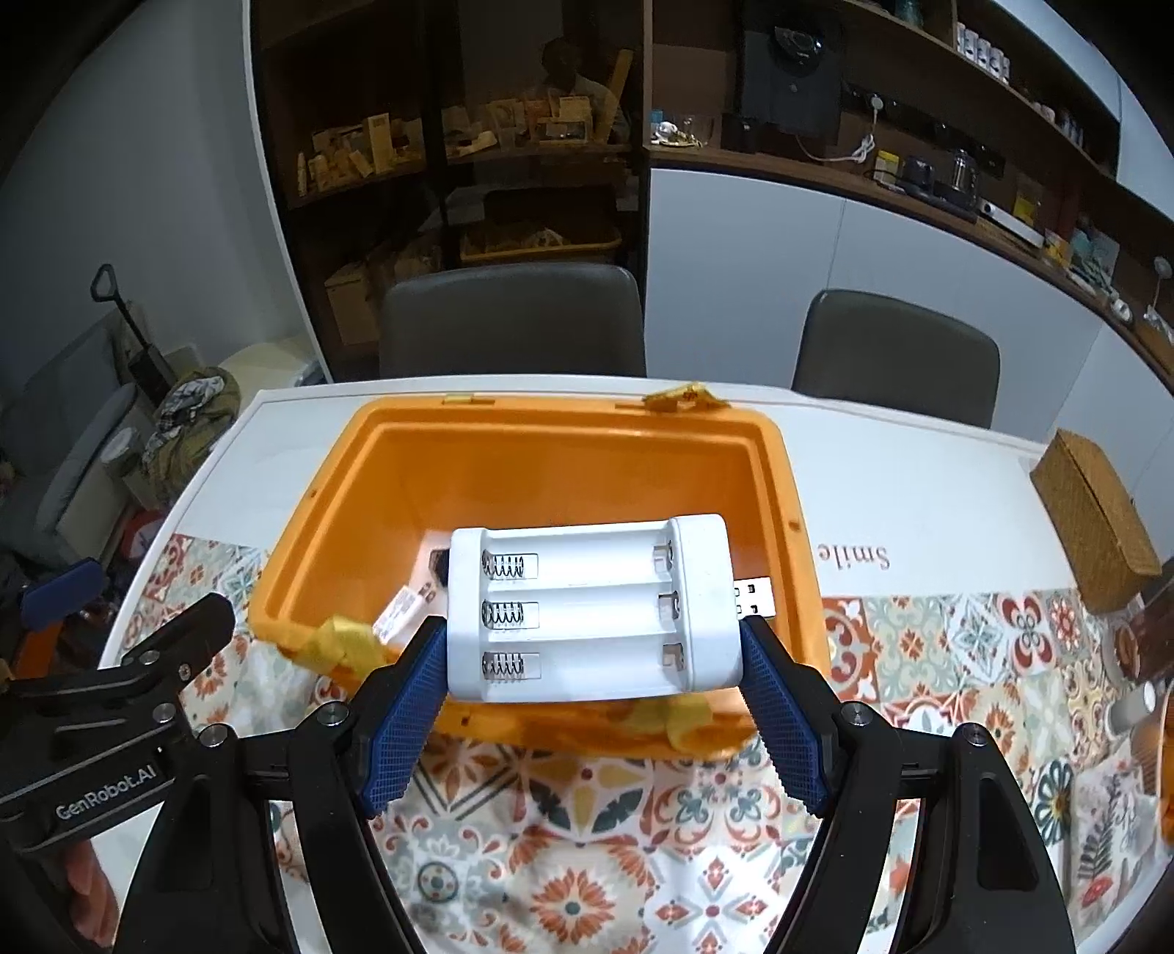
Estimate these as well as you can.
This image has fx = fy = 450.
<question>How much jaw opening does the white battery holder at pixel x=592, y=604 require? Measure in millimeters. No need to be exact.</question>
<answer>47</answer>
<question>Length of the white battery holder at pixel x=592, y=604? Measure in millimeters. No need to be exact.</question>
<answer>73</answer>
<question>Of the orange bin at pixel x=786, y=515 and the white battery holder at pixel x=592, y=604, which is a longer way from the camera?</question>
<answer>orange bin</answer>
